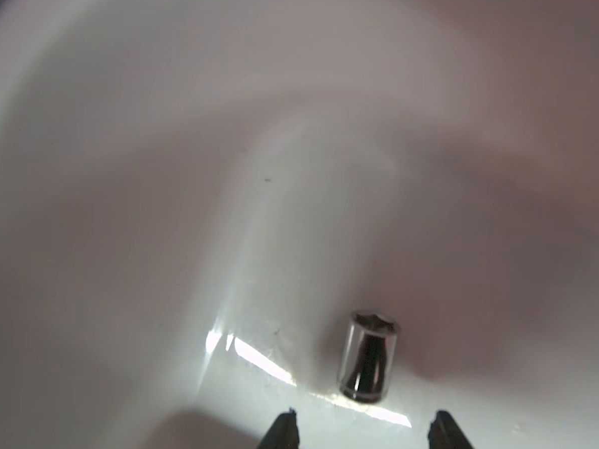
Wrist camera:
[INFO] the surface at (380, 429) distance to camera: 10.8 centimeters
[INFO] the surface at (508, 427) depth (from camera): 10.0 centimeters
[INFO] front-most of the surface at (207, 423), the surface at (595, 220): The surface at (595, 220)
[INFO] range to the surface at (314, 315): 10.8 centimeters
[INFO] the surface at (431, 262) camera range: 10.0 centimeters
